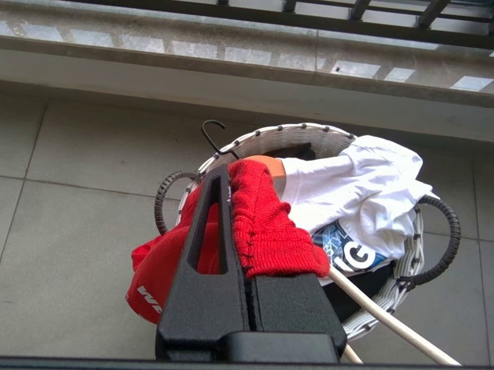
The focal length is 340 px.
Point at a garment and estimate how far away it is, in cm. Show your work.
Pixel: (353, 193)
Endpoints: (344, 150), (377, 267)
Span in pixels = sqrt((377 - 344)^2 + (267 - 150)^2) = 122 px
Actual span: about 18.9 cm
Distance = focal length * actual span / span in pixels = 340 * 18.9 / 122 = 52.7 cm
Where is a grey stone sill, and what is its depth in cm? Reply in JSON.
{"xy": [220, 47], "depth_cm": 69.3}
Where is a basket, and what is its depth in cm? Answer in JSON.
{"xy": [328, 137], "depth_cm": 57.5}
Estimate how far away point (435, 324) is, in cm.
79.3
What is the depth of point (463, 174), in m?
0.897
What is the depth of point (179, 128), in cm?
94.2
